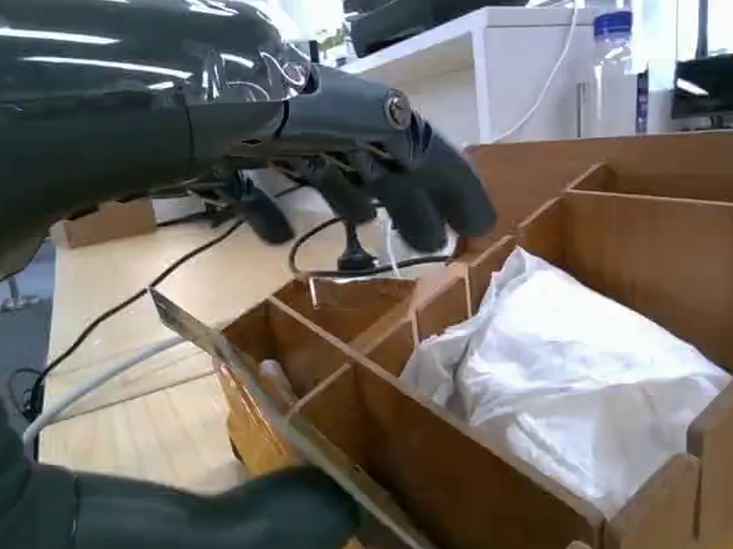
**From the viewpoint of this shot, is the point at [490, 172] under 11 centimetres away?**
nope

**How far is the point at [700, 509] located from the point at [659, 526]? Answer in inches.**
0.5 inches

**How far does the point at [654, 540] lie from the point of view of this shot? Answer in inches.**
Roughly 3.6 inches.

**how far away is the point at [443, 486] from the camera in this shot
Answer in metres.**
Roughly 0.134 metres from the viewpoint.

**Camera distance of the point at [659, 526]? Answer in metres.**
It's roughly 0.090 metres from the lens.

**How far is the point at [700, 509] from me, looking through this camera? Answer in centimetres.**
Maybe 9.6 centimetres.

